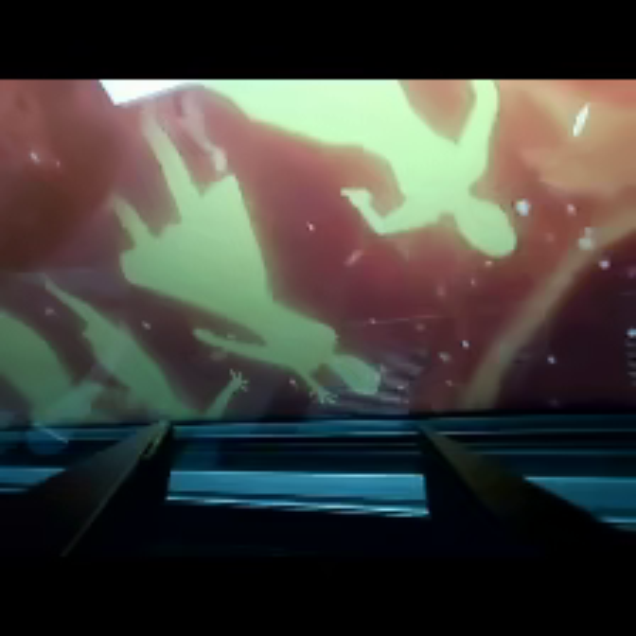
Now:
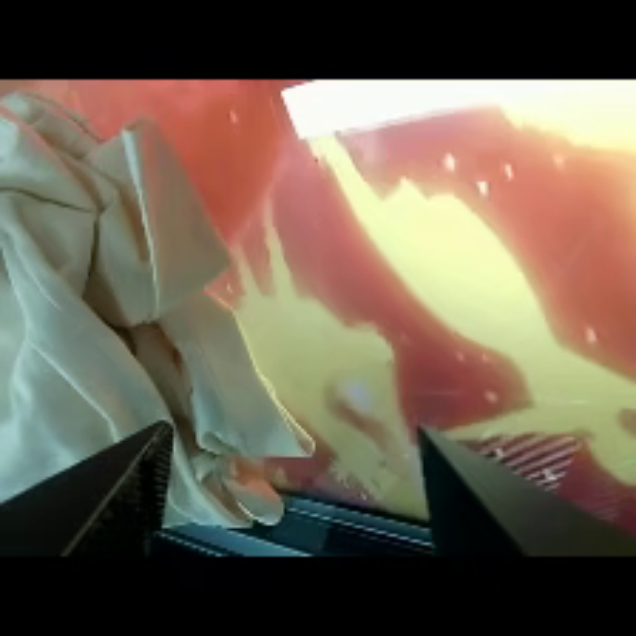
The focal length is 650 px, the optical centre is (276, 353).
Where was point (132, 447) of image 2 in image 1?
on the gripper
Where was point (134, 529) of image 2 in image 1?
on the gripper
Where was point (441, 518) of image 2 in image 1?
on the gripper
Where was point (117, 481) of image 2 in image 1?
on the gripper
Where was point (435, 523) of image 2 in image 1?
on the gripper
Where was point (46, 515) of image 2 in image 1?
on the gripper
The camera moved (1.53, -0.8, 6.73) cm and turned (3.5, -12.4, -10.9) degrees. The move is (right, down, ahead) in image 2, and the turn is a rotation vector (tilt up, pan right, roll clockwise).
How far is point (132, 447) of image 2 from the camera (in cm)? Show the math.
Match in image 1: it moves with the camera, so can't triangulate
Depth by eye: about 14.6 cm
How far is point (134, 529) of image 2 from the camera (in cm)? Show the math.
Match in image 1: it moves with the camera, so can't triangulate
Depth by eye: about 14.2 cm
